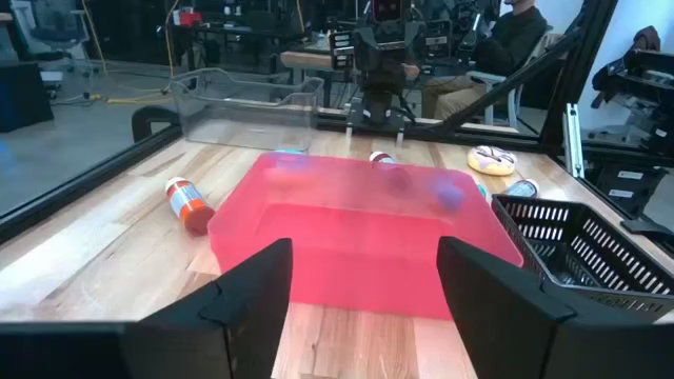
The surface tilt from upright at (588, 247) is 10 deg.
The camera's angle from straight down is 63 deg.
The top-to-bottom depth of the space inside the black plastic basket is 5.5 cm.
